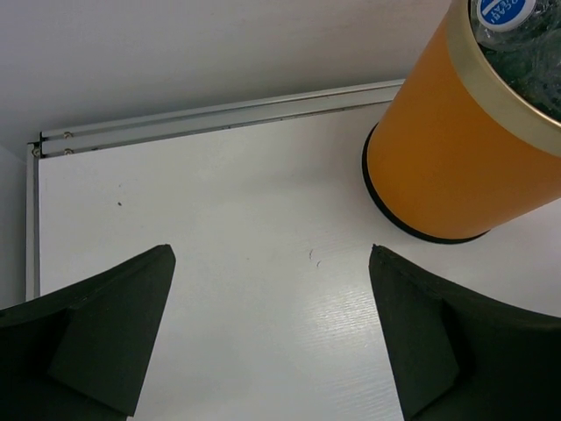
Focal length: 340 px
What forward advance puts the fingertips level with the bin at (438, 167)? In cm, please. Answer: 19.6cm.
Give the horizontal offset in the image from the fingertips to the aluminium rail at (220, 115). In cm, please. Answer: 9.1cm to the left.
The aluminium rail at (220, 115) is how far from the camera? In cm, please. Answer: 54.9cm.
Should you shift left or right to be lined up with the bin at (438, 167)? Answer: Right.
